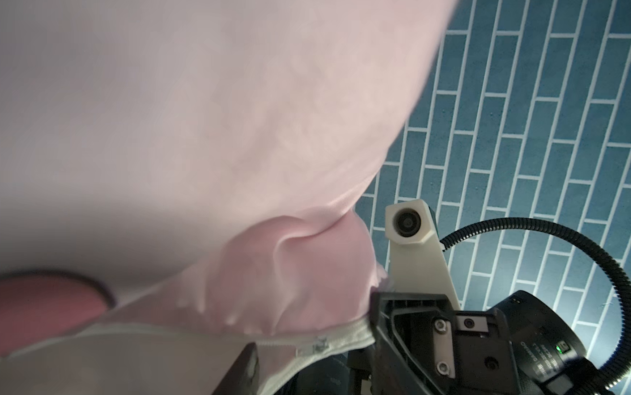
depth offset the surface at (485, 286) relative to the surface at (542, 84): 0.078m
the surface at (513, 268) distance from lens: 0.461m
the surface at (448, 345) depth value: 0.134m
farthest of the surface at (591, 196) and the surface at (540, 330): the surface at (591, 196)
the surface at (527, 19) distance to camera: 0.388m
3D dist the surface at (540, 330) to the surface at (591, 196): 0.411m
